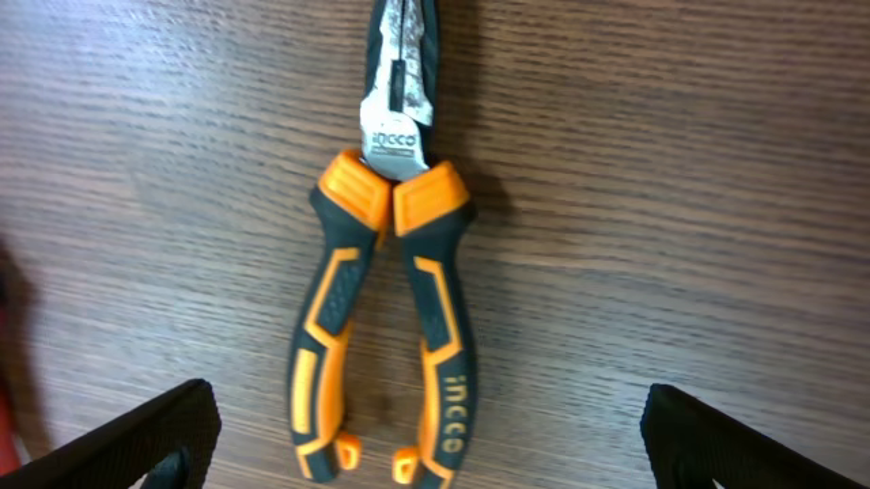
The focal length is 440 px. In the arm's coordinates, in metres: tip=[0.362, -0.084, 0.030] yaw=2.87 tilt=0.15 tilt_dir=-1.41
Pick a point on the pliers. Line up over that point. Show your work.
Pliers: at (378, 175)
Where the gripper would land: (436, 348)
Gap right in the picture ≈ -0.015 m
Gap up in the picture ≈ 0.046 m
Picture right, in the arm's axes = (cos(yaw), sin(yaw)) = (cos(2.87), sin(2.87)) = (-0.963, 0.268)
Picture up, in the arm's axes = (-sin(yaw), cos(yaw)) = (-0.268, -0.963)
Move = gap right * picture right + gap up * picture up = -0.015 * (-0.963, 0.268) + 0.046 * (-0.268, -0.963) = (0.002, -0.048) m
Goal = tip + move = (0.362, -0.084) + (0.002, -0.048) = (0.364, -0.132) m
Length of the move = sqrt(0.002^2 + (-0.048)^2) = 0.048 m
Lined up before the move (within 0.02 m)? 0.048 >= 0.02, so no
